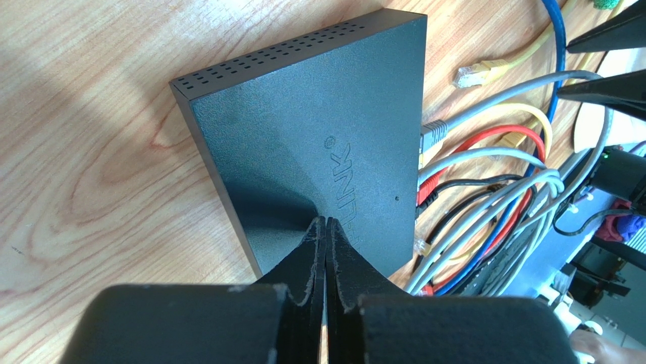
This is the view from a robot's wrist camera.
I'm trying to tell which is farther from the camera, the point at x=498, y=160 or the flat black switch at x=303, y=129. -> The point at x=498, y=160.
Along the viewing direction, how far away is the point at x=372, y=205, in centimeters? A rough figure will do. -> 17 centimeters.
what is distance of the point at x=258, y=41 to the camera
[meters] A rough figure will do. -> 0.12 meters.
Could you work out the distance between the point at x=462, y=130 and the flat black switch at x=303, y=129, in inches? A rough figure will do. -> 6 inches.
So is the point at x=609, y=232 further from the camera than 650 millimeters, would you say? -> Yes.
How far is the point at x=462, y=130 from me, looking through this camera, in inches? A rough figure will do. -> 9 inches.
